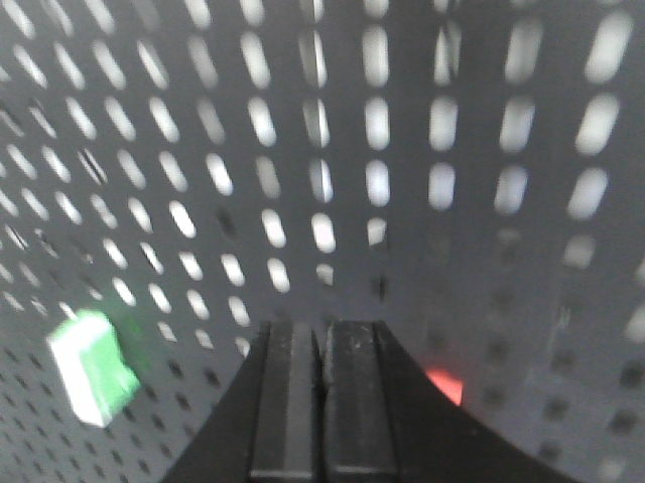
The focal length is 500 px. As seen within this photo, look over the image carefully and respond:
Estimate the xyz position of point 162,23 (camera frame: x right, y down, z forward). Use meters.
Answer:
(-0.044, -0.055, 0.136)

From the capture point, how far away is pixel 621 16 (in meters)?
0.101

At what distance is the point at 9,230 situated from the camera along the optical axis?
19.5 centimetres

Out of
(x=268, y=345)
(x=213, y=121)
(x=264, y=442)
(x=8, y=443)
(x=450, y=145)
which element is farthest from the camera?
(x=8, y=443)

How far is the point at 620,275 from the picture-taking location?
12.1 centimetres

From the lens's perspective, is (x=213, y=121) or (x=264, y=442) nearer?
(x=264, y=442)

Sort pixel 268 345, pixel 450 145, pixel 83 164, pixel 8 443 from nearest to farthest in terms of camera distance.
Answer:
pixel 268 345 < pixel 450 145 < pixel 83 164 < pixel 8 443

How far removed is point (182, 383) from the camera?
0.639ft

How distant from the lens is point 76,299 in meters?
0.198

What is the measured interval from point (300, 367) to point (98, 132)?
109 mm

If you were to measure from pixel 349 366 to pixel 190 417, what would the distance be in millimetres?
131

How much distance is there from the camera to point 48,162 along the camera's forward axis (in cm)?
17.3

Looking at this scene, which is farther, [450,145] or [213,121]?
[213,121]

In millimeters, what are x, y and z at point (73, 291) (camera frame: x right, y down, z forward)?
(-98, 26, 197)

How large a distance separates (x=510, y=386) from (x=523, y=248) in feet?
0.145

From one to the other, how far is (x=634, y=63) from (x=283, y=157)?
0.277 ft

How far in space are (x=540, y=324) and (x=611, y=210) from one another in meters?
0.035

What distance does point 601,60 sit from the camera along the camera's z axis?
0.345ft

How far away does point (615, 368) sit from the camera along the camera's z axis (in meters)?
0.131

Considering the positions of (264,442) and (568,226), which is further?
(568,226)

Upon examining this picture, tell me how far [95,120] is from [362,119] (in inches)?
3.43

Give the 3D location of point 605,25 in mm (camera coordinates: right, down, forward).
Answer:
(58, -41, 103)

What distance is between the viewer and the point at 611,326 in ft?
0.415
